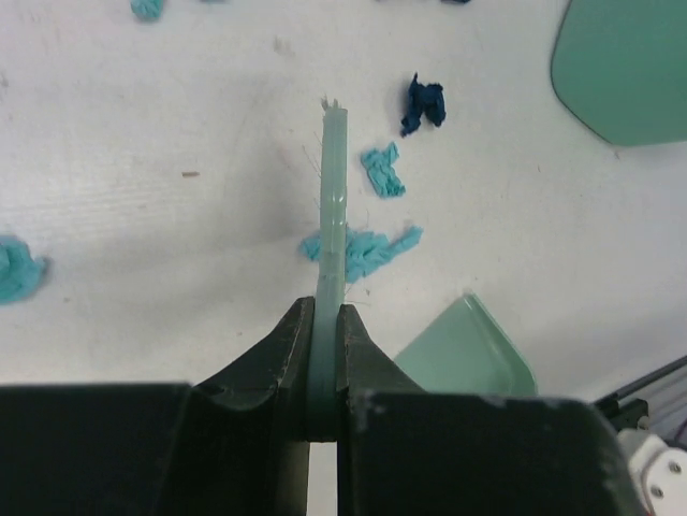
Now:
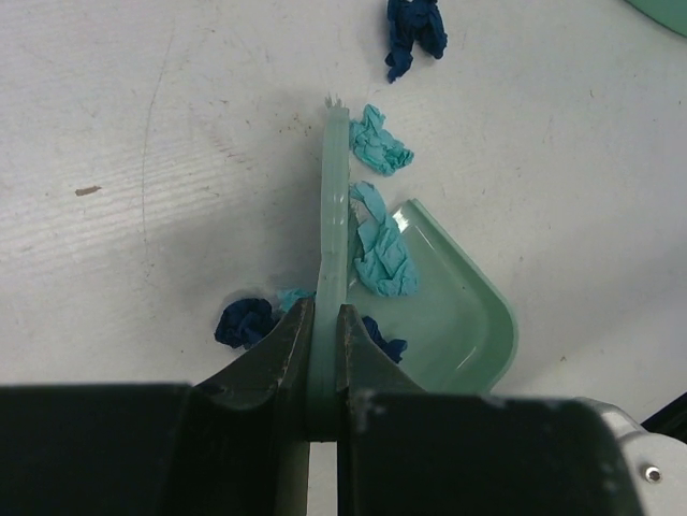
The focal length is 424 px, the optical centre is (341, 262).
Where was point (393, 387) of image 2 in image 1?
on the gripper
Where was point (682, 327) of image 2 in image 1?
[587, 354]
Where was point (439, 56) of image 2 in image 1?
[438, 125]
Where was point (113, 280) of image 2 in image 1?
[194, 239]
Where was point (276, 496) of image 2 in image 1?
on the gripper
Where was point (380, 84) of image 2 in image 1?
[395, 137]
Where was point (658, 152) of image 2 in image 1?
[582, 219]
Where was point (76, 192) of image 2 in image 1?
[182, 174]
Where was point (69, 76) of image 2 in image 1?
[194, 96]
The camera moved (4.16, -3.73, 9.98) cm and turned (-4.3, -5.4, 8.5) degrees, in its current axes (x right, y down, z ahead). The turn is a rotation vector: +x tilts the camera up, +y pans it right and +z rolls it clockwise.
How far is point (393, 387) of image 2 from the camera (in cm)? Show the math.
In image 1: it moves with the camera, so can't triangulate
Estimated depth ≈ 7.5 cm
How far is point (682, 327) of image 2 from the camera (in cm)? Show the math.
In image 1: (587, 354)
Lens distortion: small
With the camera's turn undone = (587, 354) rotated by (4.3, 5.4, -8.5) degrees = (650, 284)
Parallax in y = 284 - 327 = -43 px
Pixels from centre = 284 - 262 = 22 px
Depth = (focal length · move down - pixels from centre · move ahead) / parallax = (424 · (-3.73) - 22 · 9.98) / (-43) = (-1581.52 - 219.56) / (-43) = -1801.08 / (-43) = 41.9 cm
